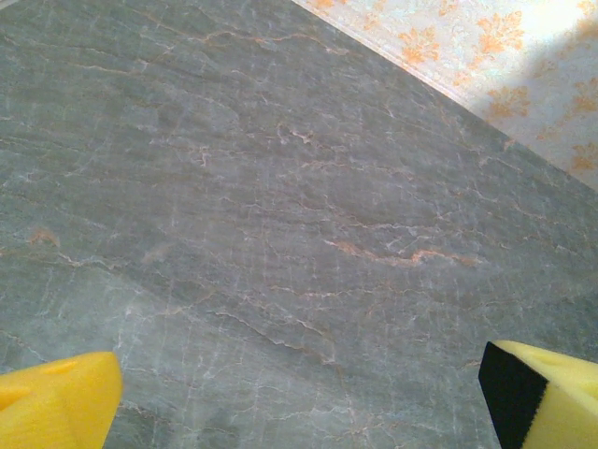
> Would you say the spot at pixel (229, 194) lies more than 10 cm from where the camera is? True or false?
True.
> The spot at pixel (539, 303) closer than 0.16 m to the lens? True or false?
False.
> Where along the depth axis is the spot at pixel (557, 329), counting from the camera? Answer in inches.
15.0 in.
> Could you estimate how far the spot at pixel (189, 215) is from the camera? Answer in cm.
30.0 cm.
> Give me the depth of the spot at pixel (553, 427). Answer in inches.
2.6 in.
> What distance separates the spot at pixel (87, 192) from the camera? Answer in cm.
28.1 cm.
